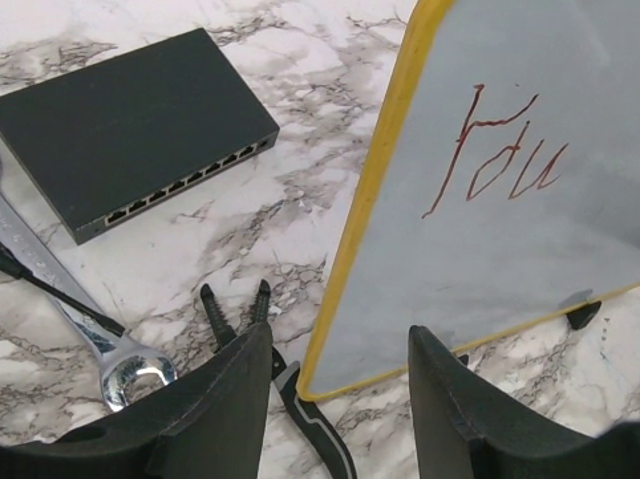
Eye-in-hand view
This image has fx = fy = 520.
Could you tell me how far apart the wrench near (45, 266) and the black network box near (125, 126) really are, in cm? 10
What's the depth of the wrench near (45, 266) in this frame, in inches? 13
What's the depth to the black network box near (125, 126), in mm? 360
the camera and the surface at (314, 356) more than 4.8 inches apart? Yes
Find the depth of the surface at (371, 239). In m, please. 0.20
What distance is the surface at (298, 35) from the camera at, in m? 0.46
